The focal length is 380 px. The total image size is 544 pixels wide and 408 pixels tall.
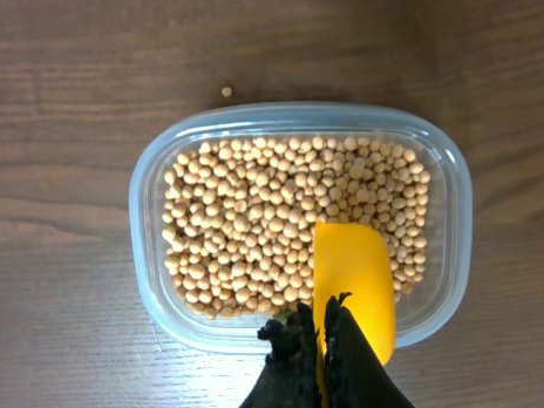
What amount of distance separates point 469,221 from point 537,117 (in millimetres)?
117

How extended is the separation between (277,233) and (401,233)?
0.067 meters

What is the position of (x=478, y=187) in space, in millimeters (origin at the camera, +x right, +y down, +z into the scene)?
(137, -11, 239)

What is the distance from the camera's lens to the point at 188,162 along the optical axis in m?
0.193

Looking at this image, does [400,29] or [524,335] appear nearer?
[400,29]

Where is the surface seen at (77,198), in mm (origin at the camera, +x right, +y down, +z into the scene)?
(-126, -3, 261)

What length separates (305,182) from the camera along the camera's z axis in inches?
7.75

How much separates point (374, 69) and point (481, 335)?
199 millimetres

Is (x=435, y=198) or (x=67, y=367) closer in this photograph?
(x=435, y=198)

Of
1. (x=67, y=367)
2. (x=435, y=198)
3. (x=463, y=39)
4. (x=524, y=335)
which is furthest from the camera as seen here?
(x=67, y=367)

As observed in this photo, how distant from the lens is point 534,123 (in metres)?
0.230

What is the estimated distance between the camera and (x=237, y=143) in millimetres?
195

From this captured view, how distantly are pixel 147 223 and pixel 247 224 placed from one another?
0.049 metres

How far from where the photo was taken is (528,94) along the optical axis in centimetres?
22.7

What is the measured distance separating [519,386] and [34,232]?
14.11 inches

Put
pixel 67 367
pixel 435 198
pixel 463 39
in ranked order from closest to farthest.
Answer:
pixel 435 198
pixel 463 39
pixel 67 367

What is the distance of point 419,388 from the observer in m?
0.268

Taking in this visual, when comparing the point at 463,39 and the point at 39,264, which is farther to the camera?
the point at 39,264

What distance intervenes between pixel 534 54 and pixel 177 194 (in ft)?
0.756

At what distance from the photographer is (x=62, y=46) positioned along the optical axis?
244mm

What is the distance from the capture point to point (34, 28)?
0.799 ft

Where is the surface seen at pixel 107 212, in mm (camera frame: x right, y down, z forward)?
(-107, 6, 261)

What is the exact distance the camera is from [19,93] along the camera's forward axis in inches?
9.88
